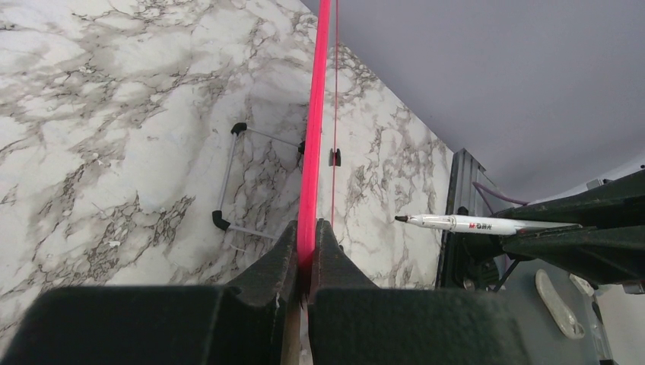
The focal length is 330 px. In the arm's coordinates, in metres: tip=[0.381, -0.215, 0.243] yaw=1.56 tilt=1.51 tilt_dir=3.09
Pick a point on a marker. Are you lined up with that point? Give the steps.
Marker: pixel (455, 223)
Where the gripper would land if lowered straight down: (183, 328)
Gap right in the image ~ 0.089 m
Gap up in the image ~ 0.021 m
Image right, in the arm's axes = (cos(yaw), sin(yaw)) = (cos(1.56), sin(1.56)) = (0.011, 1.000)
Image up, in the arm's axes = (-sin(yaw), cos(yaw)) = (-1.000, 0.011)
Move = gap right * image right + gap up * image up = 0.089 * (0.011, 1.000) + 0.021 * (-1.000, 0.011) = (-0.020, 0.089) m
Target = tip + move = (0.381, -0.215) + (-0.020, 0.089) = (0.361, -0.126) m
Distance to move = sqrt((-0.020)**2 + 0.089**2) = 0.091 m
Lined up (within 0.02 m)? 0.091 >= 0.02, so no
